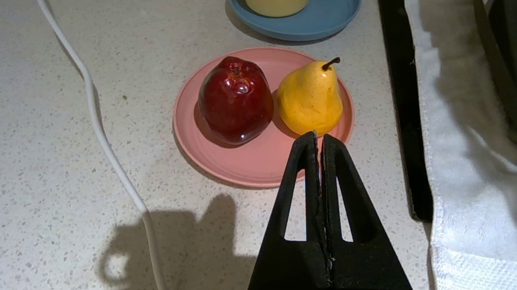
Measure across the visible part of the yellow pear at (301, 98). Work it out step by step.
True span ~ 6.3 cm
Edges: (278, 100), (340, 95)
Span in pixels = sqrt((340 - 278)**2 + (100 - 95)**2) = 62 px
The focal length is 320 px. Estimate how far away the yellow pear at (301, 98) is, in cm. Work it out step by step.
Depth = focal length * true span / span in pixels = 320 * 6.3 / 62 = 32.5 cm
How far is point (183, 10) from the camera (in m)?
0.478
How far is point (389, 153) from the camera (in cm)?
36.5
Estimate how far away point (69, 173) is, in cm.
32.1
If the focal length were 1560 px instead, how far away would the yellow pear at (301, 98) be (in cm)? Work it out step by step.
Depth = focal length * true span / span in pixels = 1560 * 6.3 / 62 = 158.5 cm
